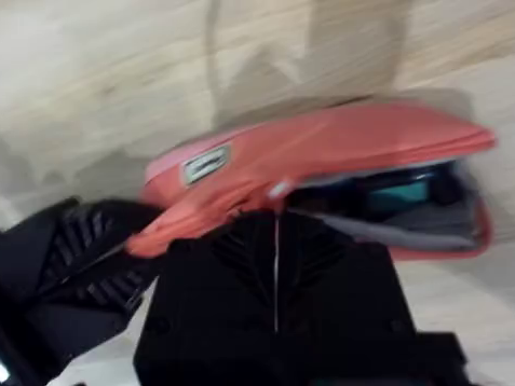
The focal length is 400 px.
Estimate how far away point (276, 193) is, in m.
0.219
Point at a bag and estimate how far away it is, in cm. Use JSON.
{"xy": [352, 163], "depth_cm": 20.7}
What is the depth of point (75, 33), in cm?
27.8
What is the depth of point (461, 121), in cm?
20.6
